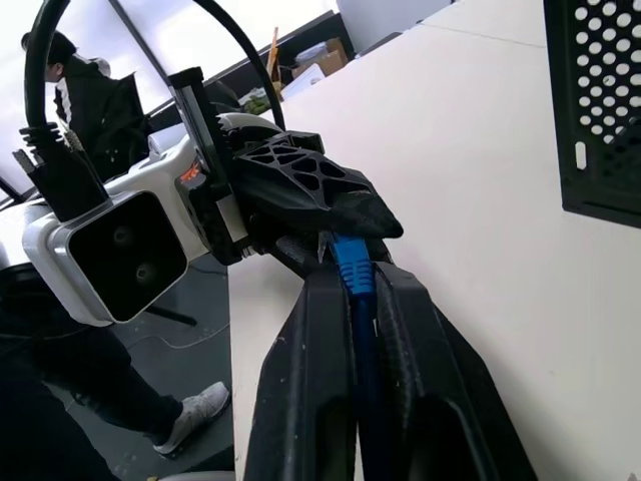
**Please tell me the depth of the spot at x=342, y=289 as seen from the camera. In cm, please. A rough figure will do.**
8 cm.

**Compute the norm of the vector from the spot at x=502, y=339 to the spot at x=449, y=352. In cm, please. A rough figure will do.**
15 cm.

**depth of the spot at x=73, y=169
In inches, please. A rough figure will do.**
6 in.

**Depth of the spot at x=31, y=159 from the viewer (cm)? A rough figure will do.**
14 cm.

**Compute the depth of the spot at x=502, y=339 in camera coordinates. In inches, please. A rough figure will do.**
8 in.

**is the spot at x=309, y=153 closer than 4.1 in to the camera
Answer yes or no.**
No.

